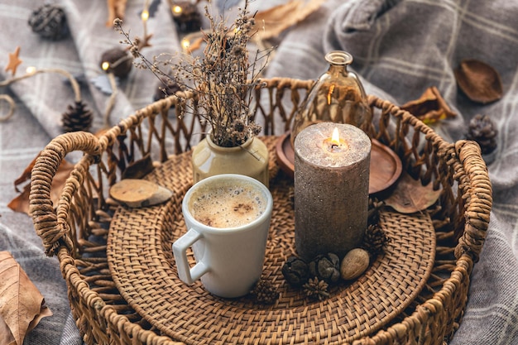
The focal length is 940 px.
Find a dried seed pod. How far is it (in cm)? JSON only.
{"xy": [478, 81], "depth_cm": 116.9}
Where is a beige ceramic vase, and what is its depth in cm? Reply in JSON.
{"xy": [231, 160], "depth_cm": 91.4}
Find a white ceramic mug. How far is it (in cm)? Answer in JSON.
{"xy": [224, 240], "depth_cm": 82.9}
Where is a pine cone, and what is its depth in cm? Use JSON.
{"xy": [49, 22], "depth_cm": 128.2}
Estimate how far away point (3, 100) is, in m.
1.235
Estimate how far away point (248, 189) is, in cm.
88.3
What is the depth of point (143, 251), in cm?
91.4
